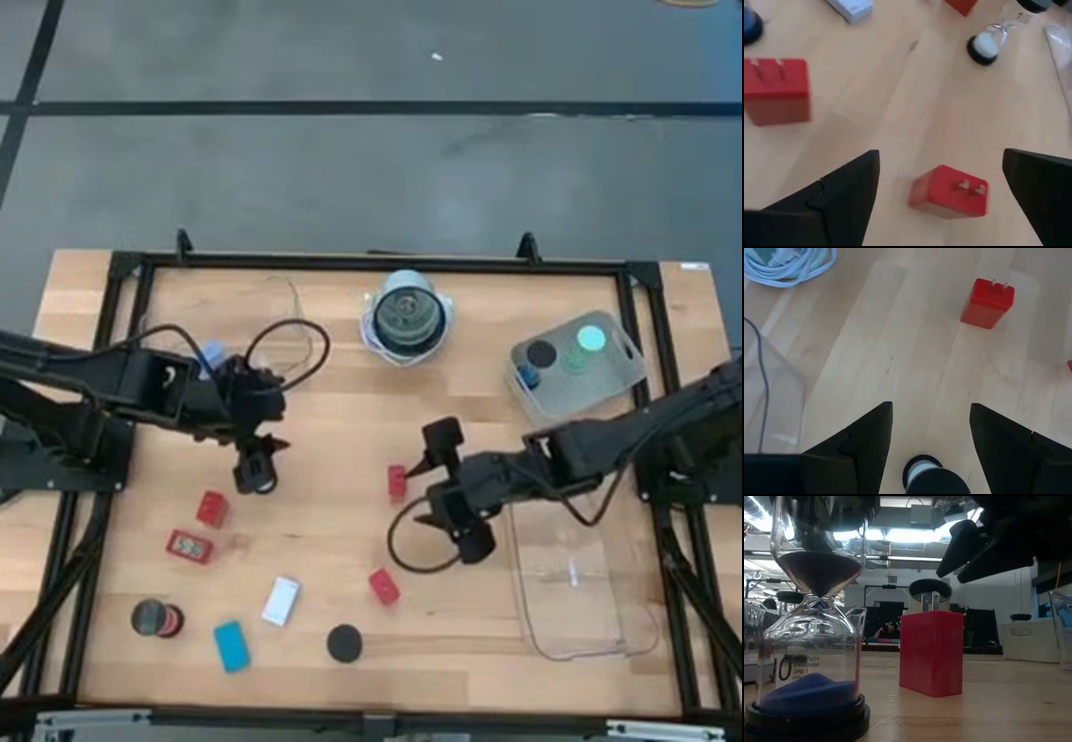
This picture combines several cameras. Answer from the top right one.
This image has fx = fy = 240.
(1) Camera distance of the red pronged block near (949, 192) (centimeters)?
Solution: 17.0 cm.
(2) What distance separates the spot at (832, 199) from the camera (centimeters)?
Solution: 6.5 cm.
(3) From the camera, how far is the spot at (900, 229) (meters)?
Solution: 0.201 m.
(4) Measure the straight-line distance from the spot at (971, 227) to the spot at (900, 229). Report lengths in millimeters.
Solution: 69 mm.
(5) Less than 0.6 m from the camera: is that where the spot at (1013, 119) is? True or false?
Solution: True.
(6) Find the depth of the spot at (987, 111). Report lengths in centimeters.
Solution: 28.3 cm.
